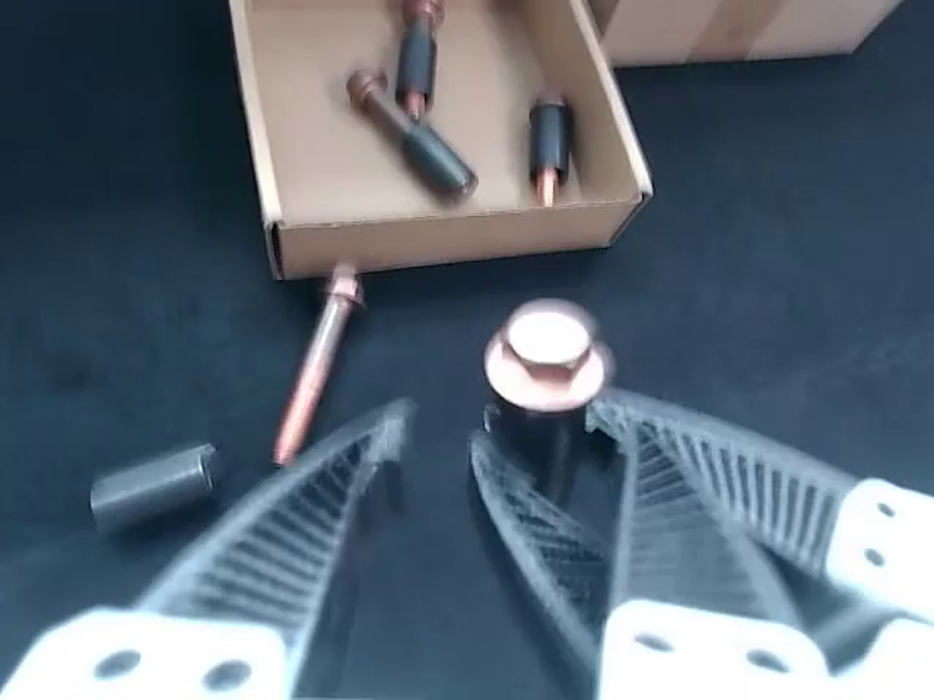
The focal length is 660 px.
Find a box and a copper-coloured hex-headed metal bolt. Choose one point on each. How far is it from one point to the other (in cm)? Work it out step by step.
Box: at (339, 196), depth ≈ 25.5 cm
Copper-coloured hex-headed metal bolt: at (429, 156), depth ≈ 25.6 cm
Difference in the image plane ≈ 3.8 cm
Depth difference = 25.6 − 25.5 = 0.1 cm
Distance = √(difference in the image plane² + depth difference²) = √(3.8² + 0.1²) = 3.8 cm
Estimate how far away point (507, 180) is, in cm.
27.4
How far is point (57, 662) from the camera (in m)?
0.070
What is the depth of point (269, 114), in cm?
26.0
